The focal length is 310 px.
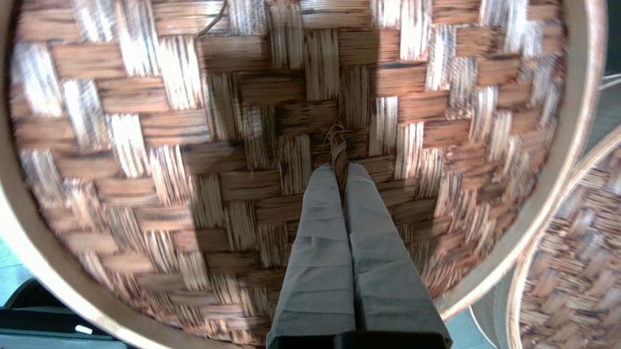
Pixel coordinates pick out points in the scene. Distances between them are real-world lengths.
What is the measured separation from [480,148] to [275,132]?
10.8 centimetres

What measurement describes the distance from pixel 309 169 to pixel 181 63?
0.237ft

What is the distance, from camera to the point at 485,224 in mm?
181

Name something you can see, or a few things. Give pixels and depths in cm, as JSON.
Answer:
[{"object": "small twisted loop handle", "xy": [337, 146], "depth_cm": 14.5}, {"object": "weave", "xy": [193, 146], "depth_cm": 14.2}]

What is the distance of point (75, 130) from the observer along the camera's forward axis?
127 millimetres

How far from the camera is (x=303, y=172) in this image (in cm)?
15.4

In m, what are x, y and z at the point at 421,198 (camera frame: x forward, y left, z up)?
(0.174, -0.060, -0.012)

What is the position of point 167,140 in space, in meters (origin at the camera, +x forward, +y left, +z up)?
(0.139, 0.065, 0.016)

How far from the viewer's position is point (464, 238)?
0.600ft

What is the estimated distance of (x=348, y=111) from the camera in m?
0.148

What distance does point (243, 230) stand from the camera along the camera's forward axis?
0.513 feet

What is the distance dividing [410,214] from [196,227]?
115 mm

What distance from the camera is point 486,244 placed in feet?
0.606

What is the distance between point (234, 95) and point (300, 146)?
0.124ft

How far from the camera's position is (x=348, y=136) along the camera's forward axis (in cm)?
15.2
